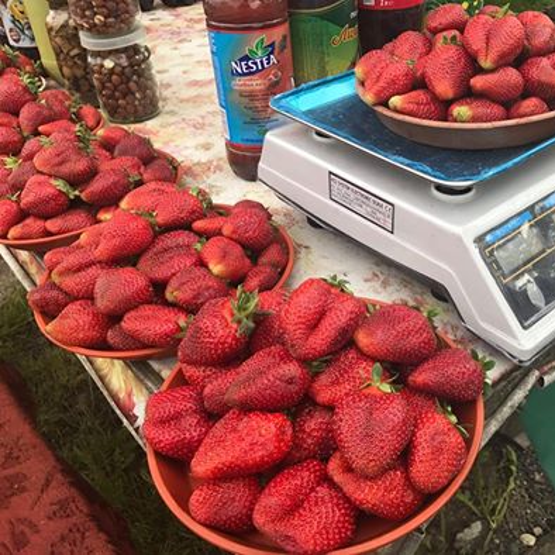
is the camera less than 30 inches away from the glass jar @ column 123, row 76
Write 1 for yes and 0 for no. 0
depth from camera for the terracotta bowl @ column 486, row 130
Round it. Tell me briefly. About 31 inches from the camera.
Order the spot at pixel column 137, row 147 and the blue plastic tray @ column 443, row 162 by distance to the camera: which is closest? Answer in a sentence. The blue plastic tray @ column 443, row 162 is nearer the lens.
